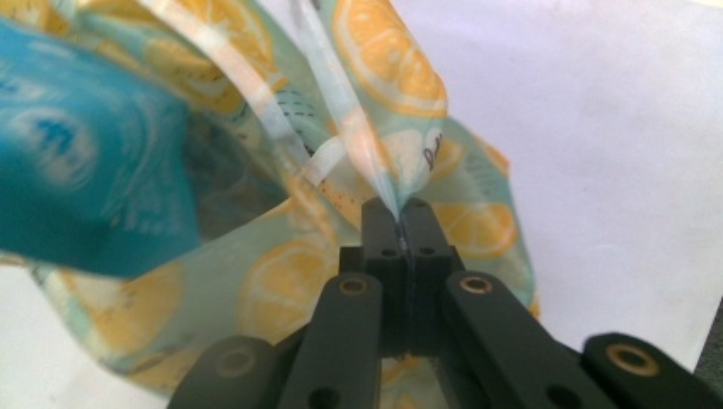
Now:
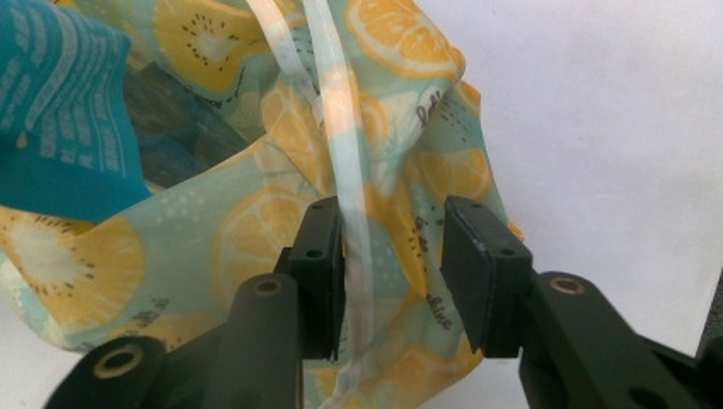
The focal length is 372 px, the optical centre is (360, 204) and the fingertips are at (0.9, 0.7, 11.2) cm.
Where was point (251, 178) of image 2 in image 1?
[283, 231]
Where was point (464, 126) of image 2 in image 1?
[488, 182]
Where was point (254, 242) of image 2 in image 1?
[281, 285]
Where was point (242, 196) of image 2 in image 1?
[274, 246]
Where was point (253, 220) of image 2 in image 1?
[285, 267]
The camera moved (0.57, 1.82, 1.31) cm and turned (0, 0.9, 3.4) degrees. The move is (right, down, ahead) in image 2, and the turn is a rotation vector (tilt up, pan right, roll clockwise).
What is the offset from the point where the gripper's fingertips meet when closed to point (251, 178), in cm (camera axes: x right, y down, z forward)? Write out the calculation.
Same point in image 1: (283, 231)
Lens distortion: small
Without the rotation = (283, 231) rotated by (0, -0.9, -3.4) degrees = (279, 236)
Disparity in y = 236 - 178 = 58 px
Pixels from centre = 236 - 204 = 32 px
Depth = (focal length × move down - pixels from centre × move ahead) / disparity = (372 × 1.82 - 32 × 1.31) / 58 = (677.04 - 41.92) / 58 = 635.12 / 58 = 11.0 cm
Right of the camera = (x - centre x) × depth / focal length = (251 - 360) × 11.0 / 372 = -3.2 cm
Down from the camera = (y - centre y) × depth / focal length = (178 - 204) × 11.0 / 372 = -0.8 cm
Offset = (right, down, depth) - fingertips = (-3.2, -0.8, 11.0) - (0.9, 0.7, 11.2) = (-4.1, -1.5, -0.2) cm
Between the fingers? maybe
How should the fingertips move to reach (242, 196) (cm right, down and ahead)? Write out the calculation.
Same point in image 1: (274, 246)
Lens distortion: small
Without the rotation = (274, 246) rotated by (0, -0.9, -3.4) degrees = (270, 251)
Disparity in y = 251 - 196 = 55 px
Pixels from centre = 251 - 204 = 47 px
Depth = (focal length × move down - pixels from centre × move ahead) / disparity = (372 × 1.82 - 47 × 1.31) / 55 = (677.04 - 61.57) / 55 = 615.47 / 55 = 11.2 cm
Right of the camera = (x - centre x) × depth / focal length = (242 - 360) × 11.2 / 372 = -3.6 cm
Down from the camera = (y - centre y) × depth / focal length = (196 - 204) × 11.2 / 372 = -0.2 cm
Offset = (right, down, depth) - fingertips = (-3.6, -0.2, 11.2) - (0.9, 0.7, 11.2) = (-4.5, -0.9, 0.0) cm
Between the fingers? maybe
